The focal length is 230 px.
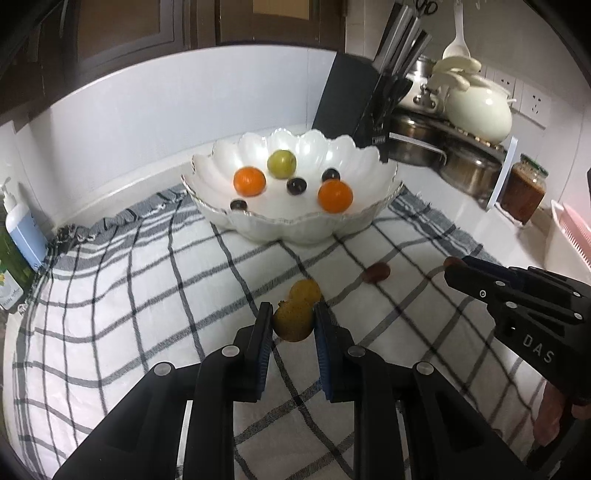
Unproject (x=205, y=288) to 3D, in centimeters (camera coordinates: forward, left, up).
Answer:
(21.8, 8.9, -3.8)

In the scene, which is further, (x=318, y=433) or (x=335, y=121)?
(x=335, y=121)

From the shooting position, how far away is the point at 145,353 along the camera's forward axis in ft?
0.527

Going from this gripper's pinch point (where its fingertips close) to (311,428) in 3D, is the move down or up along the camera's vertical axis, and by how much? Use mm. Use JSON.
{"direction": "down", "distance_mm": 93}

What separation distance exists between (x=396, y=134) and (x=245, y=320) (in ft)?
1.510

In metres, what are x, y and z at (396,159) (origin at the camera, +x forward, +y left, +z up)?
(0.469, -0.246, 0.217)

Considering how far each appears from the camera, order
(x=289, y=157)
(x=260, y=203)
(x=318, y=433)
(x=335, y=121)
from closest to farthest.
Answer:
1. (x=318, y=433)
2. (x=260, y=203)
3. (x=289, y=157)
4. (x=335, y=121)

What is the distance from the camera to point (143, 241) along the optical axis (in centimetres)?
26.8

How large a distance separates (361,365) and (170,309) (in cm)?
19.6

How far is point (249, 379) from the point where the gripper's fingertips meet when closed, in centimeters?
6.7

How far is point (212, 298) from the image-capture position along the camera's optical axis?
0.684ft

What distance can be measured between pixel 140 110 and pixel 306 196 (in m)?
0.316

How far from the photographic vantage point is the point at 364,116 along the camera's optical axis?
32.2 cm

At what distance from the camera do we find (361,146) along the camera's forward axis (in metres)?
0.360

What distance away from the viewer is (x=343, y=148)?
14.16 inches

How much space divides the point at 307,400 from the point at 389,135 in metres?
0.476

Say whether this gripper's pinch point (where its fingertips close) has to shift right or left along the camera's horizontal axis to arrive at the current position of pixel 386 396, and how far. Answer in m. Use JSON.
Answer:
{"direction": "right", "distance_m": 0.027}

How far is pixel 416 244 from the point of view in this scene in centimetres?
26.4

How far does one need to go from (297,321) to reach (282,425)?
94 millimetres

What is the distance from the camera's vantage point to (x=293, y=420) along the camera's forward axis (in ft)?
0.432

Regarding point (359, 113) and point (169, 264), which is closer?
point (169, 264)

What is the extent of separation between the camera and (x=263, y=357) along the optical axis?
0.078 m

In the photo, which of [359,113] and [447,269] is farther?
[359,113]

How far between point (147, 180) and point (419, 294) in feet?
1.451

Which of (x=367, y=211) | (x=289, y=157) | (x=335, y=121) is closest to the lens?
(x=367, y=211)

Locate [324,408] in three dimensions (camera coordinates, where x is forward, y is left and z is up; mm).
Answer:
(138, -23, -116)

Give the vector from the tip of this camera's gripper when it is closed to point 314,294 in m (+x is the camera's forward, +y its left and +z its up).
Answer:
(0.064, -0.019, -0.003)
